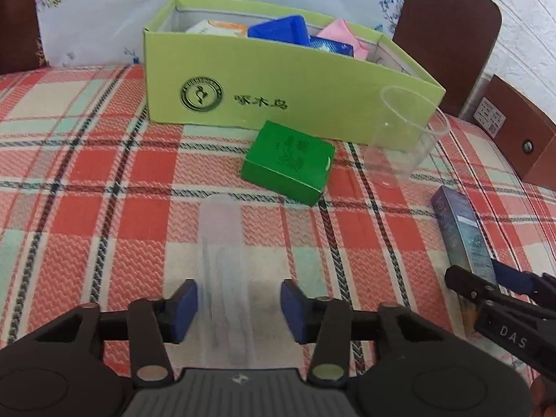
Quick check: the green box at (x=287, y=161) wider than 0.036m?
Yes
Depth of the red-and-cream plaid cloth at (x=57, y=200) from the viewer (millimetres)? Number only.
189
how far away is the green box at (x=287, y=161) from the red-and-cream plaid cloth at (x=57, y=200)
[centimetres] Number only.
17.3
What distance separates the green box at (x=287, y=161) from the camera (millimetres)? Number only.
218
